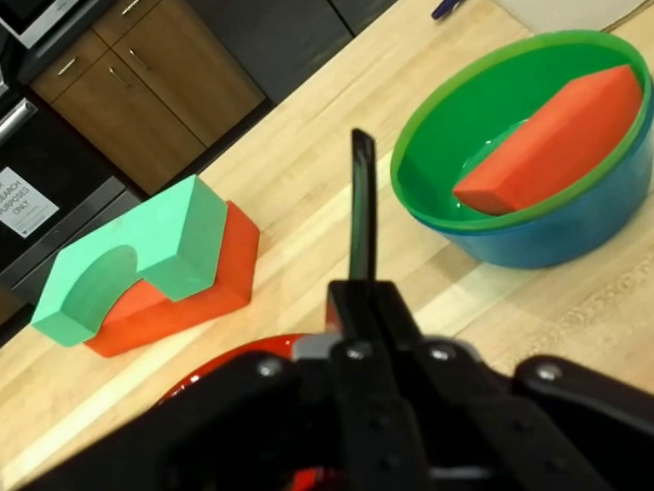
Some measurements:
Which is the far one, the orange block at pixel (x=557, y=144) or the spot at pixel (x=37, y=10)? Answer in a sentence. My answer is the spot at pixel (x=37, y=10).
Which is the far one, the green-and-blue bowl at pixel (x=569, y=227) or the green arch block at pixel (x=172, y=233)? Answer in a sentence. My answer is the green arch block.
Which is the far one, the spot at pixel (x=542, y=85) or the spot at pixel (x=8, y=178)? Answer in a sentence. My answer is the spot at pixel (x=8, y=178).
Which is the far one, the spot at pixel (x=467, y=186) or the spot at pixel (x=117, y=76)? Answer in a sentence. My answer is the spot at pixel (x=117, y=76).
